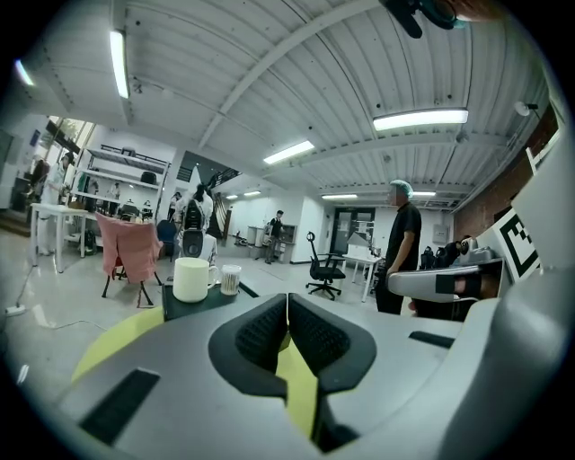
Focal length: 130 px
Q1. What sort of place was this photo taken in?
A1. It's a large indoor workspace with a white ribbed ceiling, desks, shelves and several people.

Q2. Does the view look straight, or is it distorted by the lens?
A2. It's strongly distorted by a fisheye lens, with dark, rounded corners.

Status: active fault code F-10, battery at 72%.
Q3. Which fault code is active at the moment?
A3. The active fault code is F-10.

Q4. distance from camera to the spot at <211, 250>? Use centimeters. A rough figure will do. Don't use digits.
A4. two hundred fifty-five centimetres

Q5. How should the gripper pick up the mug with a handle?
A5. Grip it gently by the handle or sides, keeping it upright.

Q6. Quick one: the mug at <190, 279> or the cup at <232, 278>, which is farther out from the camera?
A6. the cup

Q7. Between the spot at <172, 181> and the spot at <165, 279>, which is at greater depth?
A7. the spot at <172, 181>

